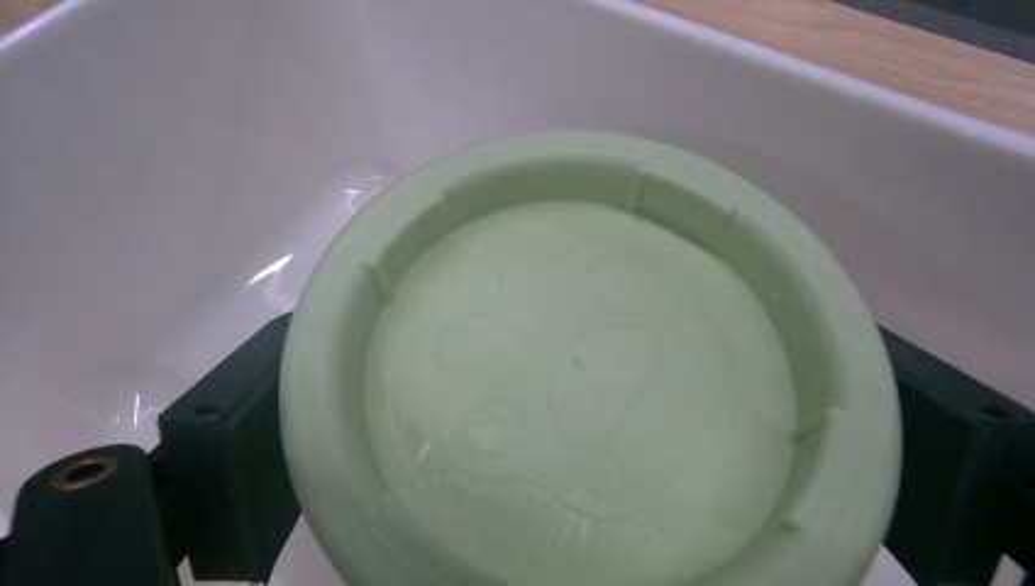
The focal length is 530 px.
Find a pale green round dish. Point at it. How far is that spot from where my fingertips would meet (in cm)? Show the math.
Where the fingertips would meet: pixel (558, 323), depth ~ 11.2 cm
Pale green round dish: pixel (591, 406), depth ~ 7.0 cm
Forward = object depth - fingertip depth = 7.0 - 11.2 = -4.2 cm
Right of the fingertips ~ 0.1 cm
Down from the fingertips ~ 0.8 cm
Total distance = sqrt(forward**2 + right**2 + down**2) = sqrt((-4.2)**2 + 0.1**2 + 0.8**2) = 4.3 cm
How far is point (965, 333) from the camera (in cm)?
11.3
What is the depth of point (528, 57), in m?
0.126
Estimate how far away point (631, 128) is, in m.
0.124
